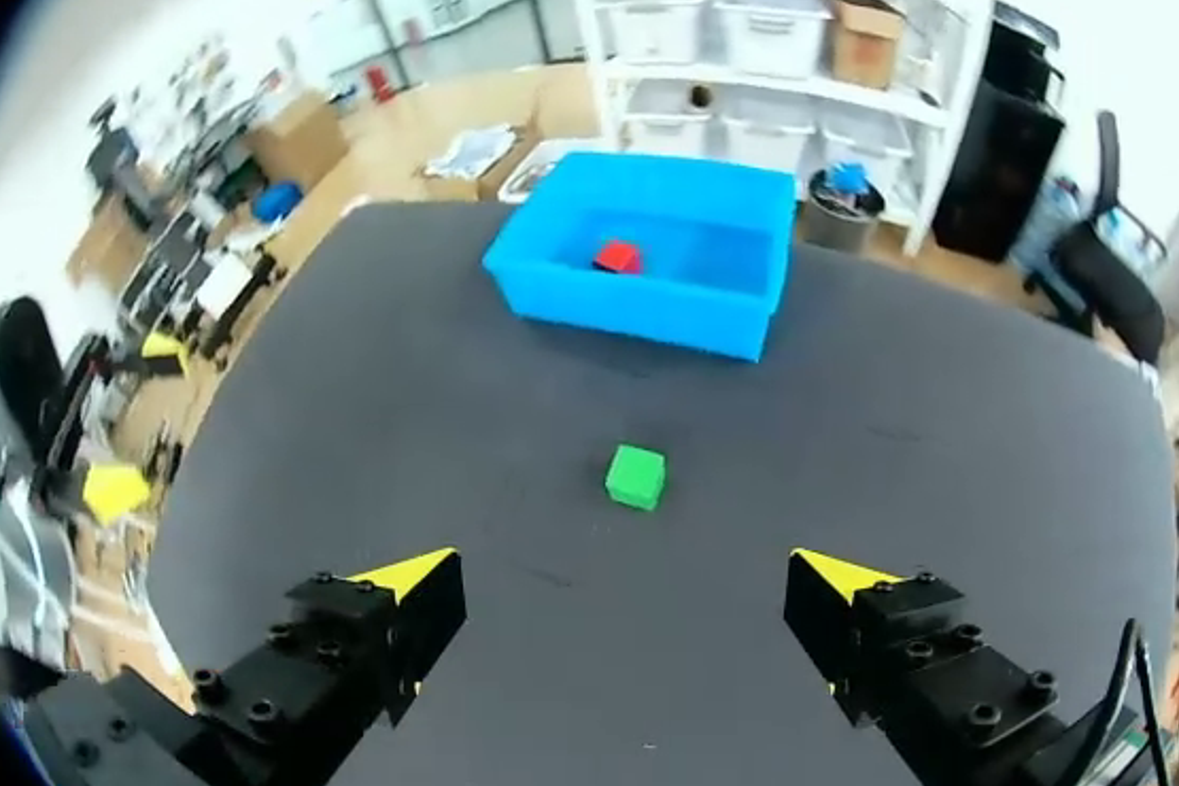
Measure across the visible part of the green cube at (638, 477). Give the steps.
Actual span ≈ 3.6 cm
Opposite edges: (608, 467), (664, 486)
Span in pixels = √((664 - 608)² + (486 - 467)²) = 59 px
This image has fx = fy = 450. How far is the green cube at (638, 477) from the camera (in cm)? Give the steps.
Depth = focal length · actual span / span in pixels = 450 · 3.6 / 59 = 27.5 cm
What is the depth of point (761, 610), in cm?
24.7
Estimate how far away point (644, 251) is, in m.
0.40
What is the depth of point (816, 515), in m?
0.27
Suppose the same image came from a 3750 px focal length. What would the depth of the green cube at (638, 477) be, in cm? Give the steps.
Depth = focal length · actual span / span in pixels = 3750 · 3.6 / 59 = 228.8 cm
